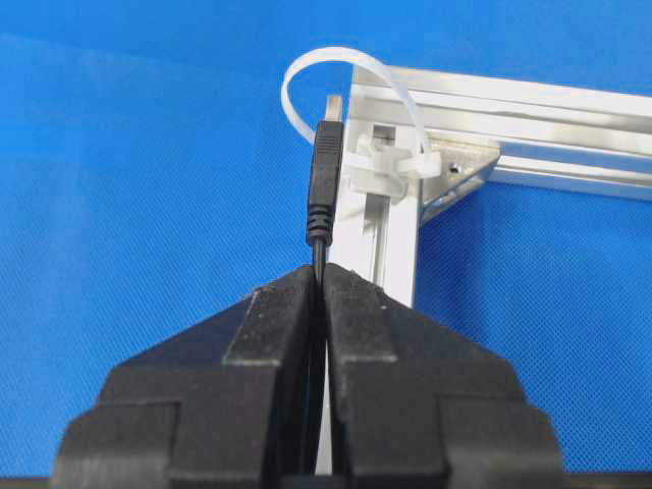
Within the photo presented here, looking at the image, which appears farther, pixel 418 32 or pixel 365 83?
pixel 418 32

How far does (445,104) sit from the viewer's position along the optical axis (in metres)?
0.252

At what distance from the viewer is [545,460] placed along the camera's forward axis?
76mm

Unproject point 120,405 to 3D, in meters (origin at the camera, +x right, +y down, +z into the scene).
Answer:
(-0.025, 0.019, 0.081)

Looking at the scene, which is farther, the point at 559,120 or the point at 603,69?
the point at 603,69

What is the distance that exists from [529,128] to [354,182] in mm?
71

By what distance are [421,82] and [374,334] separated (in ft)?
0.562

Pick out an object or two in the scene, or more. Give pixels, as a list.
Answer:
- wire [326, 173]

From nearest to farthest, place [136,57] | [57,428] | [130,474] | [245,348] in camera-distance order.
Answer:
[130,474]
[245,348]
[57,428]
[136,57]

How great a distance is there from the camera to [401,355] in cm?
9.6

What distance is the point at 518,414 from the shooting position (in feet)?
0.261

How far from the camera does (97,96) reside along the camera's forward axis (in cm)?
28.0

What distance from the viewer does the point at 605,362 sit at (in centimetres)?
23.8

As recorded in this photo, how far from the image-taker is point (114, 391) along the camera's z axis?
8.4cm

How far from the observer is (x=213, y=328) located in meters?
0.108

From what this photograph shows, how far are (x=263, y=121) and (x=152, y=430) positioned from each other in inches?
8.40

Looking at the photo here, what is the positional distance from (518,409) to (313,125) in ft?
0.696

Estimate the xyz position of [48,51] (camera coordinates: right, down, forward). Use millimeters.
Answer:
(-120, -88, 289)
